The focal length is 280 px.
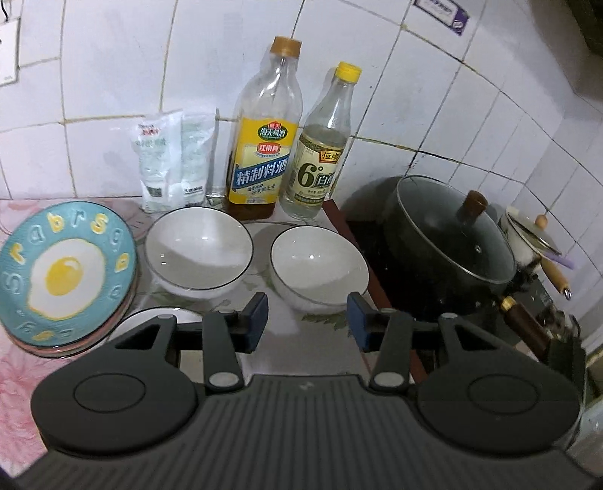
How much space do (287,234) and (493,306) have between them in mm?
312

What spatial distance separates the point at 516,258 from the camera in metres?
0.567

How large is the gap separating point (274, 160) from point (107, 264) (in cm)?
24.6

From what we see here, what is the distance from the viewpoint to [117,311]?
0.212 metres

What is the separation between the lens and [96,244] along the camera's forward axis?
0.274 metres

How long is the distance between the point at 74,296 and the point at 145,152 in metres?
0.193

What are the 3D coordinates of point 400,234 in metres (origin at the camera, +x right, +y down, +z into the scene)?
(0.137, 0.002, 0.383)

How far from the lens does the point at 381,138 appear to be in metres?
0.461

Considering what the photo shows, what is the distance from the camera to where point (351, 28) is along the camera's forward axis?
0.304m

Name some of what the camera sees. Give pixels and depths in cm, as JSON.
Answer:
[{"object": "egg plate", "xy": [66, 277], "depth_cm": 22.9}, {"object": "yellow-labelled bottle", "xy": [264, 151], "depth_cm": 34.3}, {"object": "vinegar bottle", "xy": [320, 158], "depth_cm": 37.9}]

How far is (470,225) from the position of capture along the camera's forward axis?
14.97 inches

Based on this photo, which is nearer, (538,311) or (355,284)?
(355,284)

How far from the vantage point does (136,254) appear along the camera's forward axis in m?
0.260

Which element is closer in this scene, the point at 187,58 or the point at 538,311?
the point at 187,58

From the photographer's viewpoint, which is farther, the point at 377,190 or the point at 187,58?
the point at 377,190

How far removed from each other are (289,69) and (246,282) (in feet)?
0.860

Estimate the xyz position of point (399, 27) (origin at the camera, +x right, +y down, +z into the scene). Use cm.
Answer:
(13.9, -29.9, 31.4)

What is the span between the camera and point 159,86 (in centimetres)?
28.7
